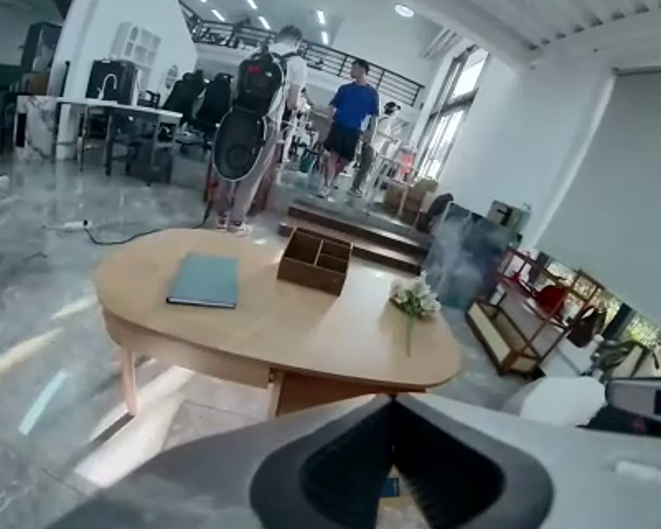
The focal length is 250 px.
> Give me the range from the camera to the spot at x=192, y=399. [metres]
0.75 m
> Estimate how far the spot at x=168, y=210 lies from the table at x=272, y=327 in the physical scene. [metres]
2.12 m
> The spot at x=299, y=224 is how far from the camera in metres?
2.40 m
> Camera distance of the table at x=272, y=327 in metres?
0.54 m
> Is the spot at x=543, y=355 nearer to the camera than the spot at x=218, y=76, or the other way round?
The spot at x=543, y=355
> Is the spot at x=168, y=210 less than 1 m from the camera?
Nope
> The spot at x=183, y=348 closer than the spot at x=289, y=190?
Yep
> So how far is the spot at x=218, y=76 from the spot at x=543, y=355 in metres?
4.65 m
